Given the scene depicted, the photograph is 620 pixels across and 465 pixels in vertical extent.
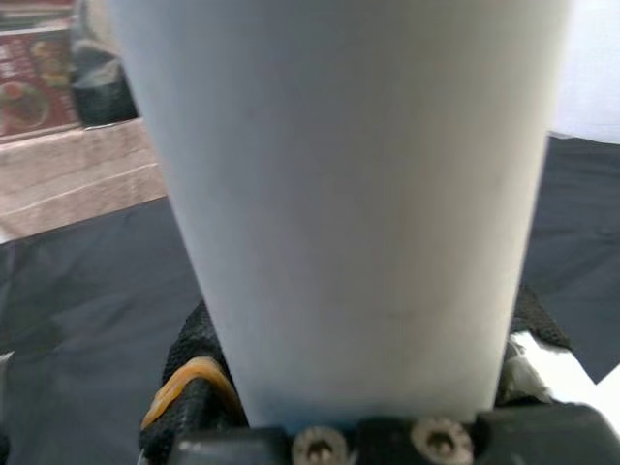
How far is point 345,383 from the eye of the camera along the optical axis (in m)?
0.061

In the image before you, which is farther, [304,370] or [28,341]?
[28,341]

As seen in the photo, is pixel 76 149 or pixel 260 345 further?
pixel 76 149

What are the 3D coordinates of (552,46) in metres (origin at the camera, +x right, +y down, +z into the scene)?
(0.027, -0.021, 0.044)

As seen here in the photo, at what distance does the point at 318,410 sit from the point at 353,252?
3.2 cm

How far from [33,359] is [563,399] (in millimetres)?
286

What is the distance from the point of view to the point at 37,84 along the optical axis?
2.543 feet

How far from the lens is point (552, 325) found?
68 mm

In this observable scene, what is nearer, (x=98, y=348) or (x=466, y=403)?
(x=466, y=403)

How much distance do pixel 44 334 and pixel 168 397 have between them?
0.254 metres

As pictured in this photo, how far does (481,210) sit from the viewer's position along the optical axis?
0.162 ft

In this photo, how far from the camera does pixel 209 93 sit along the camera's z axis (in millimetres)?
44

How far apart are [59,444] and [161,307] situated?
3.98 inches

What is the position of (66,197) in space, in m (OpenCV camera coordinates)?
(-0.538, -0.069, 0.835)

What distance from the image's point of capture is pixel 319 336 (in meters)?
0.057

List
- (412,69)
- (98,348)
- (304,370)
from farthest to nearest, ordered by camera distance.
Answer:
(98,348) > (304,370) > (412,69)

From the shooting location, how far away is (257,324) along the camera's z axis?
0.197 feet

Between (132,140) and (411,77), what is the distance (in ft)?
3.163

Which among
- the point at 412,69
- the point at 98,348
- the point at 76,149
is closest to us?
the point at 412,69

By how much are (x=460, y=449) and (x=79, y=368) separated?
25.2cm

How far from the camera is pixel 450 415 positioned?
0.066m

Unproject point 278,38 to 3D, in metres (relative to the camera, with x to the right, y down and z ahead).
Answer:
(-0.004, -0.019, 0.039)

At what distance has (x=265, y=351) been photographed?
0.063 meters
